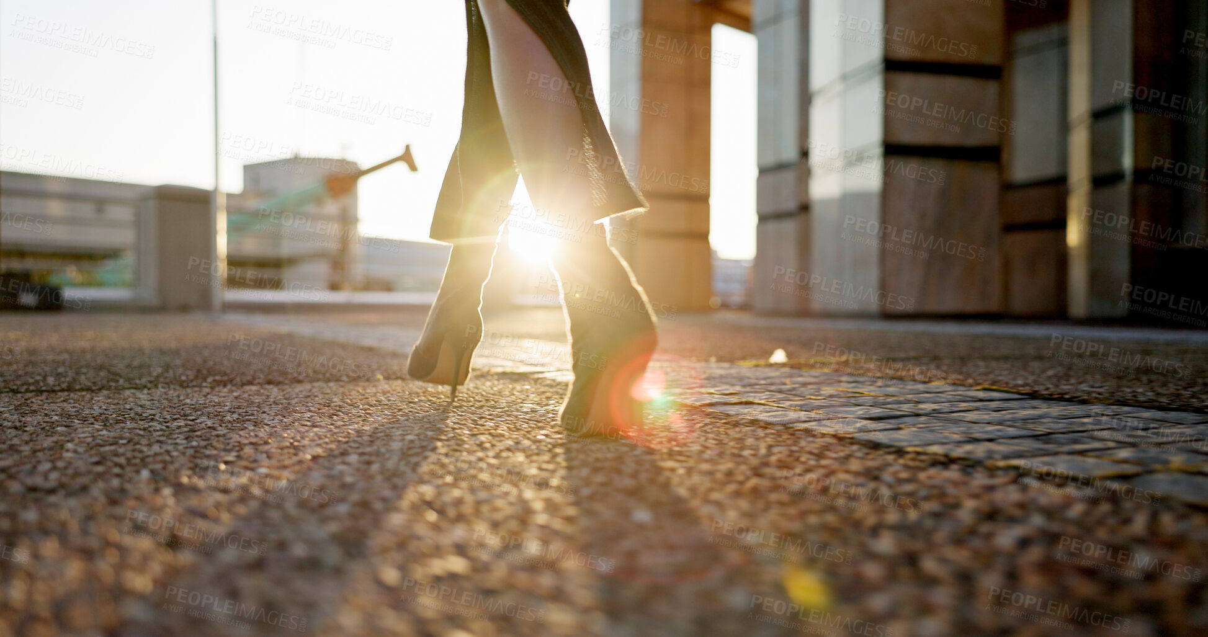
Query: How wide is the stiletto heel at (453, 322) from the gripper's point of view? Report lengths in mm. No need to be exact. Write numbers in words.
Result: ninety-two millimetres
Query: Give me the range from the camera to the stone paving block at (1073, 467). Report lengths in mm. No need to be exact. Write numbers in words.
Result: nine hundred sixteen millimetres
Query: What is the depth value of the stiletto heel at (453, 322)? Report lengths in mm. No need to be exact. Write numbers in words.
Result: one thousand four hundred fourteen millimetres
